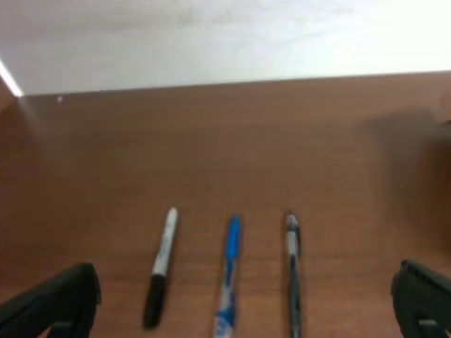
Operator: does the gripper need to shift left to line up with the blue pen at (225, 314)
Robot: yes
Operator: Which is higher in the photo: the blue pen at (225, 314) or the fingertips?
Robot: The fingertips are higher in the photo.
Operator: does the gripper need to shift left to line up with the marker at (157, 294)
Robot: yes
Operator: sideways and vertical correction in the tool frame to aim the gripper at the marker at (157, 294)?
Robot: Move the gripper 3.4 inches to the left and 6.1 inches down.
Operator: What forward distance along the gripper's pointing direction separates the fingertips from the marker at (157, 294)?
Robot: It's 5.2 inches.
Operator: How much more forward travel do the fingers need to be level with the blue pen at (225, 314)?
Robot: Looks like 4.5 inches.
